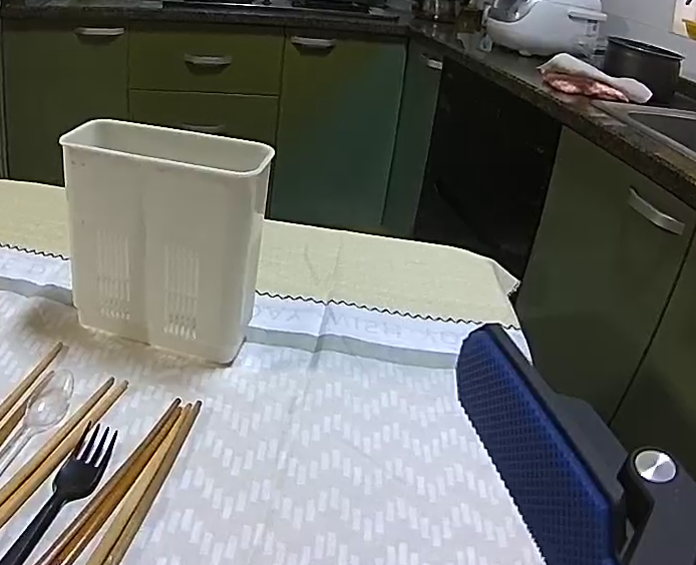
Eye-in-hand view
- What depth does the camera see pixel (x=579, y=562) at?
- About 0.3 feet.
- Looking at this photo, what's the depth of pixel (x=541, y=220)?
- Pixel (x=541, y=220) sits about 4.0 feet away.
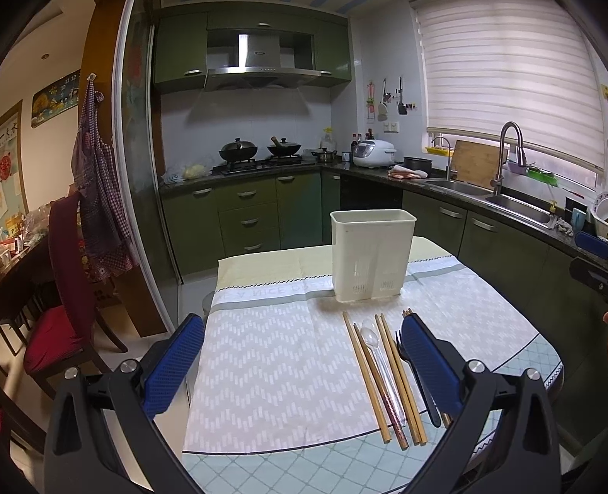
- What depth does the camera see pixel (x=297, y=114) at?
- About 7.1 feet.
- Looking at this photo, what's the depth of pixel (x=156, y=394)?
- Pixel (x=156, y=394) sits about 0.2 feet away.
